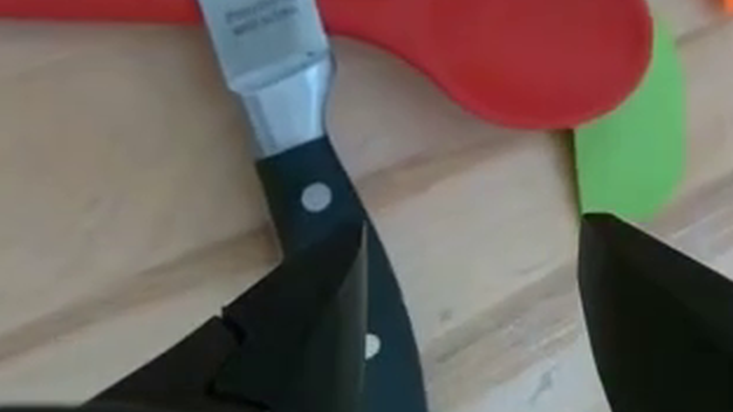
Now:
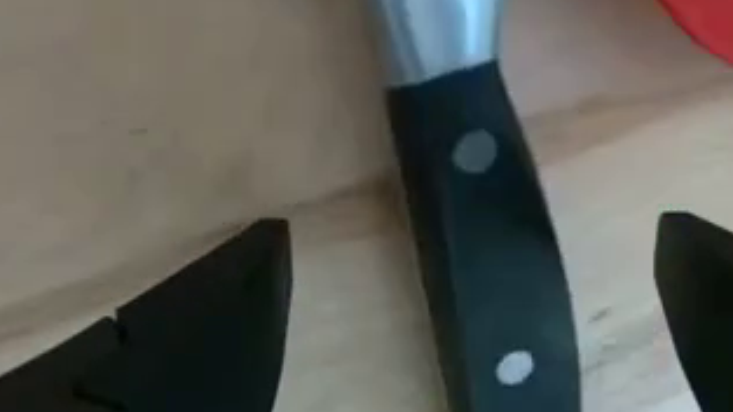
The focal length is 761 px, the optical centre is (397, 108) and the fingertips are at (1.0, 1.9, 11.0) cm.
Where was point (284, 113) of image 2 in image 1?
[189, 183]
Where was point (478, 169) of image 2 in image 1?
[320, 208]
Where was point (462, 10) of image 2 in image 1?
[299, 106]
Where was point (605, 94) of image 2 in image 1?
[423, 152]
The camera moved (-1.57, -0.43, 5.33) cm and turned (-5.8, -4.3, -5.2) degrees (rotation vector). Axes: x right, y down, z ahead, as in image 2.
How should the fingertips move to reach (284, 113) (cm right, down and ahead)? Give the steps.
Same point in image 1: (189, 183)
Lens distortion: small
With the camera's turn undone = (189, 183) rotated by (5.8, 4.3, 5.2) degrees = (248, 89)
Parallax in x = 248 − 284 = -36 px
Pixels from centre = 248 − 397 = -149 px
Depth = (focal length × move right − pixels from centre × move ahead) / parallax = (761 × (-1.57) − (-149) × 5.33) / (-36) = (-1194.77 − (-794.17)) / (-36) = -400.6 / (-36) = 11.1 cm
Right of the camera = (x − centre x) × depth / focal length = (284 − 397) × 11.1 / 761 = -1.6 cm
Down from the camera = (y − centre y) × depth / focal length = (113 − 108) × 11.1 / 761 = 0.1 cm
From the fingertips = (right, down, depth) − fingertips = (-1.6, 0.1, 11.1) − (1.0, 1.9, 11.0) = (-2.6, -1.8, 0.1) cm
Would closing now pinch that exact spot? maybe
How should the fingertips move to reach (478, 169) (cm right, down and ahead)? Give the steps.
Same point in image 1: (320, 208)
Lens distortion: small
With the camera's turn undone = (320, 208) rotated by (5.8, 4.3, 5.2) degrees = (373, 125)
Parallax in x = 373 − 478 = -105 px
Pixels from centre = 373 − 397 = -24 px
Depth = (focal length × move right − pixels from centre × move ahead) / parallax = (761 × (-1.57) − (-24) × 5.33) / (-105) = (-1194.77 − (-127.92)) / (-105) = -1066.85 / (-105) = 10.2 cm
Right of the camera = (x − centre x) × depth / focal length = (478 − 397) × 10.2 / 761 = 1.1 cm
Down from the camera = (y − centre y) × depth / focal length = (169 − 108) × 10.2 / 761 = 0.8 cm
From the fingertips = (right, down, depth) − fingertips = (1.1, 0.8, 10.2) − (1.0, 1.9, 11.0) = (0.1, -1.1, -0.8) cm
Would closing now pinch that exact spot? maybe
